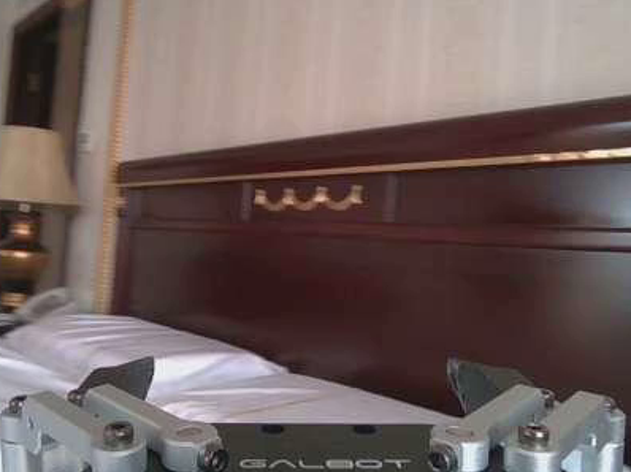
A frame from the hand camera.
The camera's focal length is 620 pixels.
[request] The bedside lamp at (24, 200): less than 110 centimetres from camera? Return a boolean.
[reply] false
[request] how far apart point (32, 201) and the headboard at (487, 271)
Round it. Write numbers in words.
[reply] one hundred seventy-eight centimetres
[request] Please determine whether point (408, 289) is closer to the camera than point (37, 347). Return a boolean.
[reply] true
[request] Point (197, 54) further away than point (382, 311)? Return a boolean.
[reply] true
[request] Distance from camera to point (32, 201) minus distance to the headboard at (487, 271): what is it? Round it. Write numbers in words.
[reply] one hundred fourteen centimetres
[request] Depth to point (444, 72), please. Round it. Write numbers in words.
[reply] one hundred twenty-four centimetres
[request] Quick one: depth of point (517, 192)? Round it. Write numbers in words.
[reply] one hundred seven centimetres
